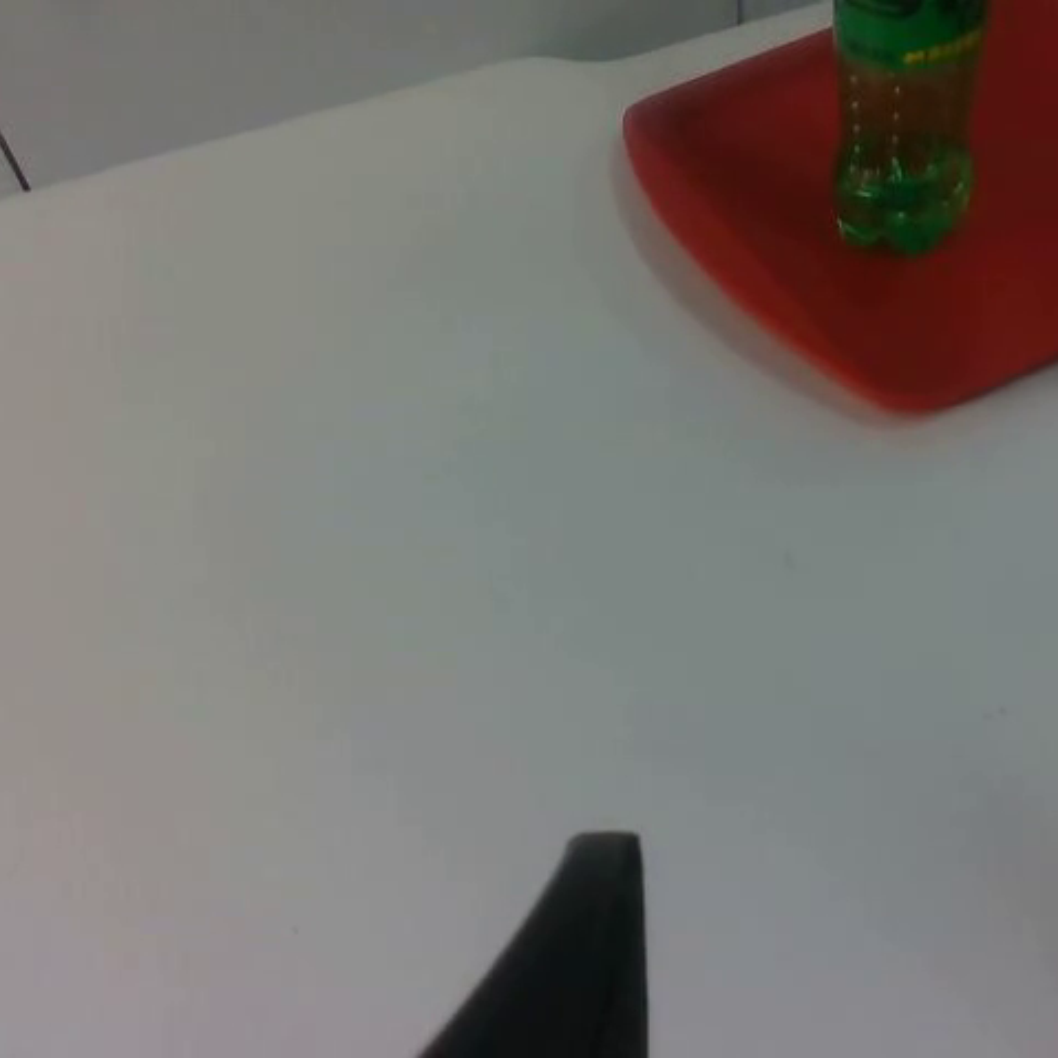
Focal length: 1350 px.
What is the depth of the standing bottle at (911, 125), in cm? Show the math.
Real span ≈ 5.3 cm
Opposite edges: (840, 125), (968, 125)
Span in the image = 968 - 840 = 128 px
Distance = focal length × real span / span in the image = 1350 × 5.3 / 128 = 55.9 cm
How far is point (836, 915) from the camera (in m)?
0.418
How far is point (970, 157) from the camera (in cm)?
59.8
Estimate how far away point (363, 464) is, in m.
0.556
